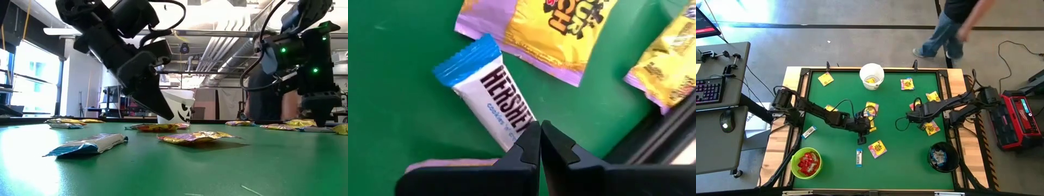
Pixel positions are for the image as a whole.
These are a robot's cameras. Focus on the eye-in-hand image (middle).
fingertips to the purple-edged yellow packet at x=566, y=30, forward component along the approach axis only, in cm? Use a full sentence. Along the gripper's pointing direction, the purple-edged yellow packet at x=566, y=30 lies ahead of the fingertips by 0.8 centimeters.
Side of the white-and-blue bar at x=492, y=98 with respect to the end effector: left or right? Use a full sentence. In this image, the white-and-blue bar at x=492, y=98 sits on the gripper's left.
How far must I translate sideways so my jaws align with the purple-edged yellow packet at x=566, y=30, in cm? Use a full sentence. Centering the tool tip on the purple-edged yellow packet at x=566, y=30 calls for a sideways translation of 1.2 centimeters to the right.
